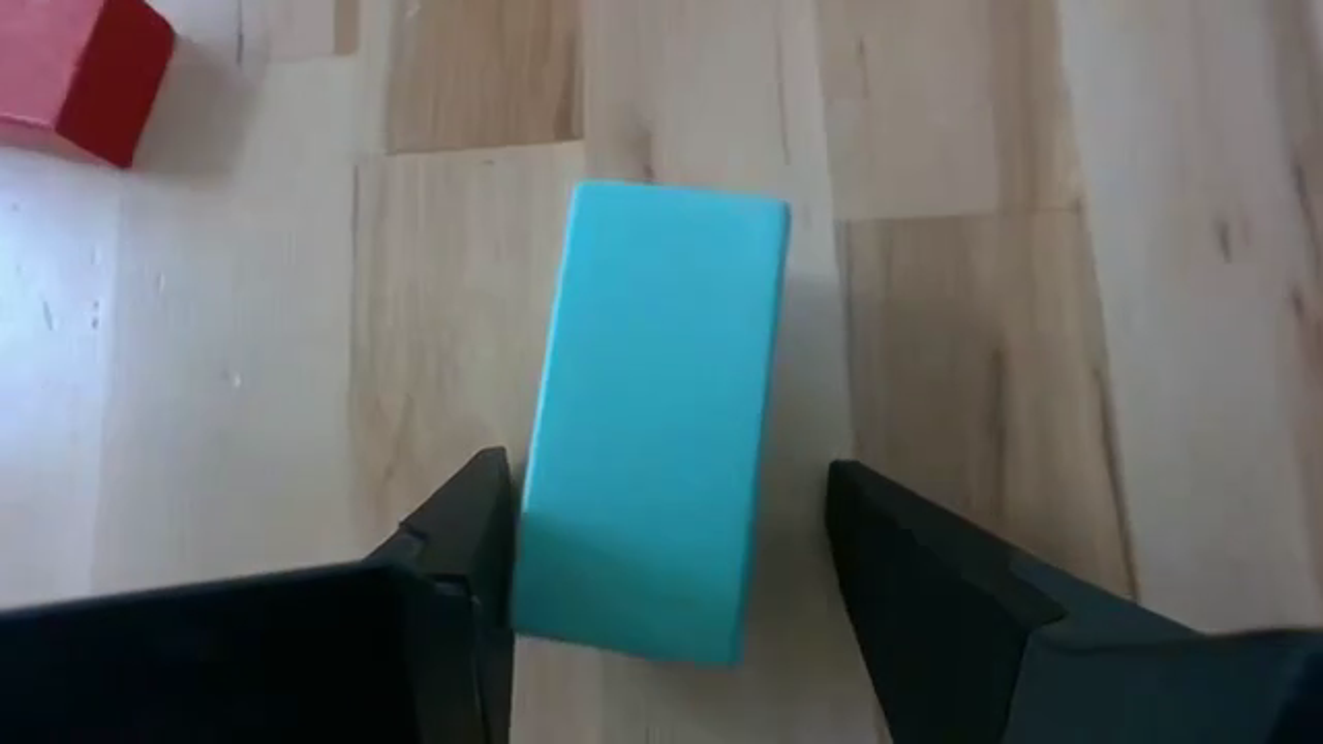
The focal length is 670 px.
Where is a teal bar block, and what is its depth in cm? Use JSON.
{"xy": [641, 484], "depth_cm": 8.2}
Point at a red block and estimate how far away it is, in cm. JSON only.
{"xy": [85, 48], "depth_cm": 11.5}
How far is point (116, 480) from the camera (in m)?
0.115
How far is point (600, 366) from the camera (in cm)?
8.5
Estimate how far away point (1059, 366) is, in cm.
11.0
